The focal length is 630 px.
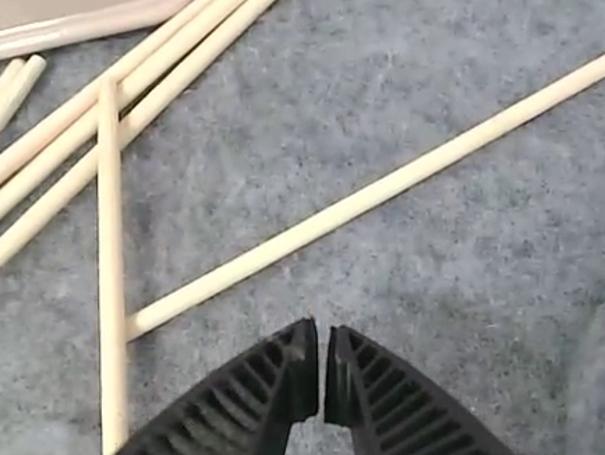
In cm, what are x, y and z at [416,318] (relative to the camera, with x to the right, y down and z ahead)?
(2.8, 2.3, 15.4)

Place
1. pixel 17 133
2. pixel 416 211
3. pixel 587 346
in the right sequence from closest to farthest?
pixel 587 346 → pixel 416 211 → pixel 17 133

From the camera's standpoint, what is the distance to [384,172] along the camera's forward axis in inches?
6.73

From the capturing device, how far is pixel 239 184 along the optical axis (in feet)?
0.577

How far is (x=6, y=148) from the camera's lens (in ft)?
0.625

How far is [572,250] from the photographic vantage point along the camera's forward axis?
0.507ft

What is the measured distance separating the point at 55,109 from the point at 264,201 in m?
0.071

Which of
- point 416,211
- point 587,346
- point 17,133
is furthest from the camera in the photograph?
point 17,133

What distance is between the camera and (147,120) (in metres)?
0.186

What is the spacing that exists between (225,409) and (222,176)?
3.38 inches

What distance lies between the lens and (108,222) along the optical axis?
170 millimetres

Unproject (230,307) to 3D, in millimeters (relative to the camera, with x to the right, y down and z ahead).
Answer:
(-18, 21, 163)

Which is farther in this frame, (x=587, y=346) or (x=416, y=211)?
(x=416, y=211)

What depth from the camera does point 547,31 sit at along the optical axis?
18.1cm

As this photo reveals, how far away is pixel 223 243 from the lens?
0.557 feet

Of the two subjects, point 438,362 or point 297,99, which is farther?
point 297,99

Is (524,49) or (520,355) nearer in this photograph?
(520,355)

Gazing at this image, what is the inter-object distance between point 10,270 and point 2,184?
2.5cm

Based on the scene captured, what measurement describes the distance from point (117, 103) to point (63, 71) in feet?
0.079

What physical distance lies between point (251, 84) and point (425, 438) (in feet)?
0.406

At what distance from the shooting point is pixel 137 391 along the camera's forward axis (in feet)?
0.519

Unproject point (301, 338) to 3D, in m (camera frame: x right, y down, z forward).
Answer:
(0.000, 0.022, 0.123)

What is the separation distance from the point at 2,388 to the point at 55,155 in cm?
6.4
